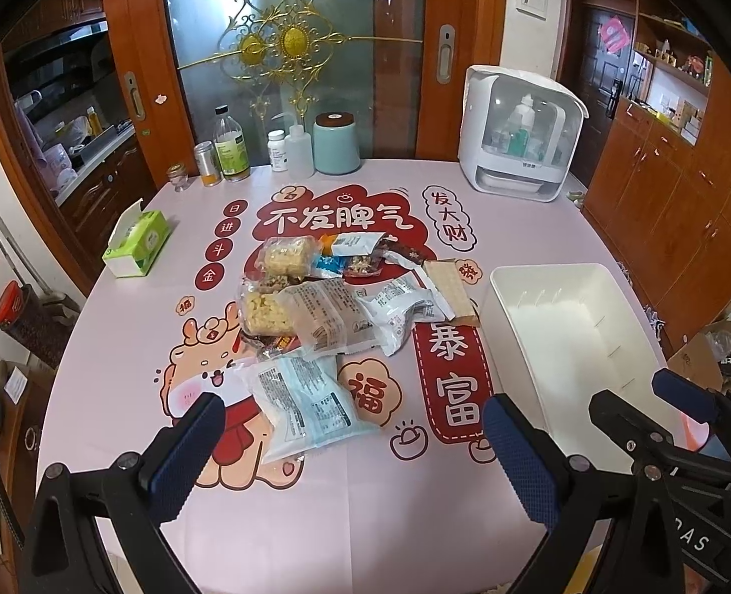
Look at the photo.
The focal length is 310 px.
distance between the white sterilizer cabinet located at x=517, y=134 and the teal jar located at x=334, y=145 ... 16.2 in
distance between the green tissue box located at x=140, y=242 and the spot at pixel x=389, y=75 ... 26.5 in
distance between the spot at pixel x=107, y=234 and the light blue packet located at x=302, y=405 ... 62.5 in
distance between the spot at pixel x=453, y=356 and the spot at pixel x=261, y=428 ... 10.3 in
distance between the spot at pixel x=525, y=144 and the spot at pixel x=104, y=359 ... 36.6 in
